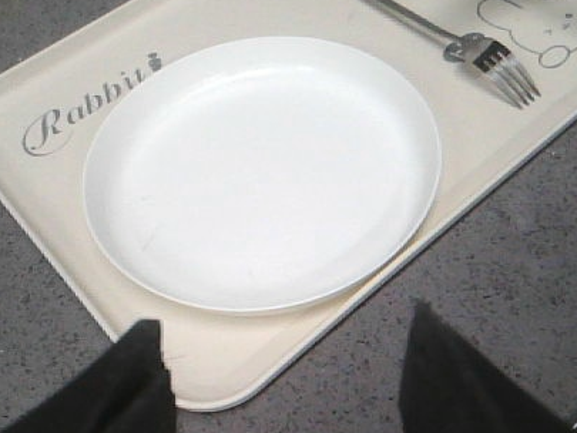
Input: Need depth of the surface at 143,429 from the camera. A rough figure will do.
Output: 10 centimetres.
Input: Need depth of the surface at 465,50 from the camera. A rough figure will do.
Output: 41 centimetres.
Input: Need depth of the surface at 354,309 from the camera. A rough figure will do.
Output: 32 centimetres.
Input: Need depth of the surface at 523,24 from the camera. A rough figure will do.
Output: 42 centimetres.
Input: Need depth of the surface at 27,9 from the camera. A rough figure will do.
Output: 49 centimetres.
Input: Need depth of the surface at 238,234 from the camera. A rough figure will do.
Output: 35 centimetres.
